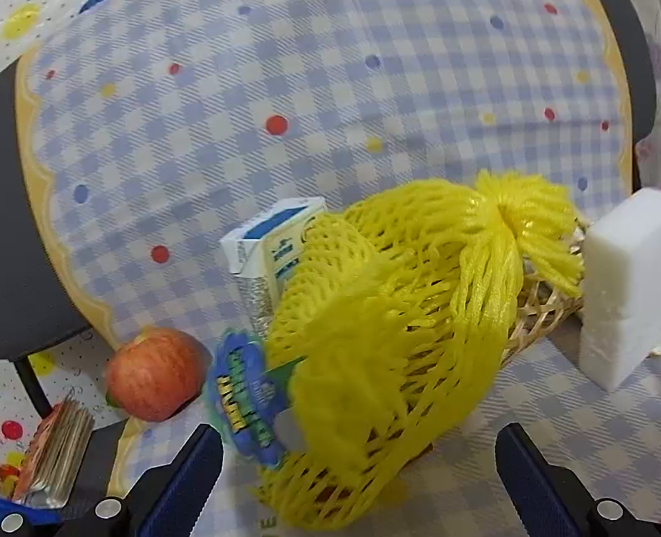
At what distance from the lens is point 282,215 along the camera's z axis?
9.60 inches

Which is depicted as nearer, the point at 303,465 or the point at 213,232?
the point at 303,465

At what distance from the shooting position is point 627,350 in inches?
6.13

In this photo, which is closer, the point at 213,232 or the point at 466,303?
the point at 466,303

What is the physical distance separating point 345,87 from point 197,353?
24.0 cm

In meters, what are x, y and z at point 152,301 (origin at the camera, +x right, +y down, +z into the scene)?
(-0.148, 0.023, 0.294)

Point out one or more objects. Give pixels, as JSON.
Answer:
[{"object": "yellow mesh net", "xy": [390, 334]}]

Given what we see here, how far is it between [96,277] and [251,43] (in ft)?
0.711

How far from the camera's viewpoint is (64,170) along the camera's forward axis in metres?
0.245

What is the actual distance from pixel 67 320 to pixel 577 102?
523 mm

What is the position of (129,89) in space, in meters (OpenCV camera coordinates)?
(-0.151, -0.141, 0.239)

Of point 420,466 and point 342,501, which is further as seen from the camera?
point 420,466

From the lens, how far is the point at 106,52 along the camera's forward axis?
232 mm

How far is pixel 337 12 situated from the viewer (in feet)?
0.826

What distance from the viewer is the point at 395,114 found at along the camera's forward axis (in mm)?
278

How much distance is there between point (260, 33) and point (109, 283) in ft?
0.742

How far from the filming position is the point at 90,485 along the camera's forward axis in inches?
8.88

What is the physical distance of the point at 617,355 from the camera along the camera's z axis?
0.157 m
